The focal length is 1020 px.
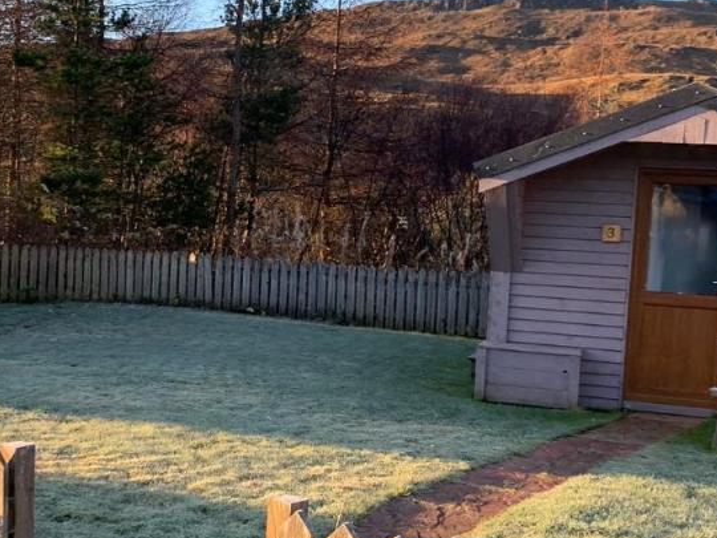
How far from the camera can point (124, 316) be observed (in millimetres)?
17342

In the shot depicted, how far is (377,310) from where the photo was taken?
18083 mm

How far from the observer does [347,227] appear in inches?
994

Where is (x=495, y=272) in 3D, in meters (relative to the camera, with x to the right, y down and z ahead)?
(1.43, 0.04, 11.07)

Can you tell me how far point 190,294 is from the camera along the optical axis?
19.3 meters

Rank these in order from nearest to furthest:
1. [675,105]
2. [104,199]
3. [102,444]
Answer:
[102,444]
[675,105]
[104,199]

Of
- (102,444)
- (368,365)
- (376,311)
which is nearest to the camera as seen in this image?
(102,444)

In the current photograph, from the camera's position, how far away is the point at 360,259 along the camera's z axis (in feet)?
77.5

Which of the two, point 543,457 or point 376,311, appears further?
point 376,311

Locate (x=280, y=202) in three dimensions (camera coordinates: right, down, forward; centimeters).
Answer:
(-204, -172, 2652)

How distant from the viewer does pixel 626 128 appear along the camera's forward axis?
10.2 meters

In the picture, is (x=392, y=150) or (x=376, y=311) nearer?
(x=376, y=311)

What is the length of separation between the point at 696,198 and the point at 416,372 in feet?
12.7

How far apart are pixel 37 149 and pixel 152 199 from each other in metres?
3.03

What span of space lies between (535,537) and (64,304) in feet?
48.0

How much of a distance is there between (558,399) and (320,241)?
14149 millimetres

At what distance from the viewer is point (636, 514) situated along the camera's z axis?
6.22 m

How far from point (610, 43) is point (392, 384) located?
69.5m

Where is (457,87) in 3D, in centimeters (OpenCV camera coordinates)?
(356, -670, 3847)

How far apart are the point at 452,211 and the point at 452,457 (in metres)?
16.1

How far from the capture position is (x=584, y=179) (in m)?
10.9

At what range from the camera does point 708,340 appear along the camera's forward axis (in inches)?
423

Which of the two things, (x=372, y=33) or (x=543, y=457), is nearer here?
(x=543, y=457)
